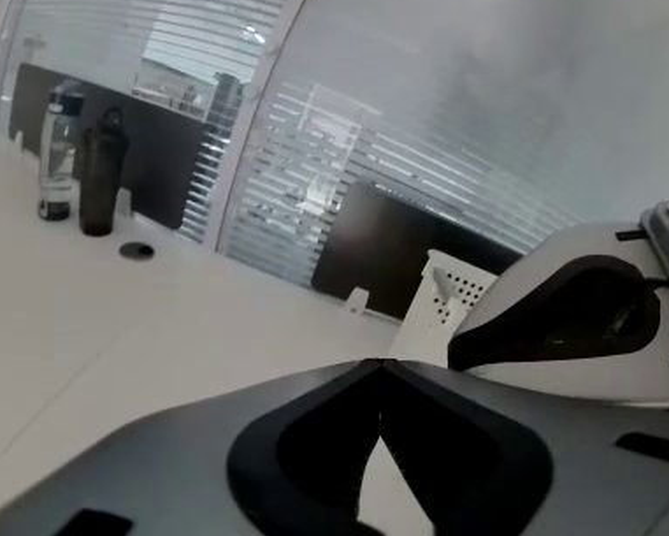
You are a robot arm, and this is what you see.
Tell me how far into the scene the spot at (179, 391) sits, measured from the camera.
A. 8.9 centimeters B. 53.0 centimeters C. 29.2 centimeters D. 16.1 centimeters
C

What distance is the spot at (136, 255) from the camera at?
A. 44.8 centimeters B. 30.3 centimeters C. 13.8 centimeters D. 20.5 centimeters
A

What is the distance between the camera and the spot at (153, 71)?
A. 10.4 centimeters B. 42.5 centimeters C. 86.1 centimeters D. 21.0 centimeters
B

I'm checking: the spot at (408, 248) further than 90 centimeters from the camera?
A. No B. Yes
A

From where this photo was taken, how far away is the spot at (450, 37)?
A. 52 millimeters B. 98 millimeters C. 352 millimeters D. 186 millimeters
C

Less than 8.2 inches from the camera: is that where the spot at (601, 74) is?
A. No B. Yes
A

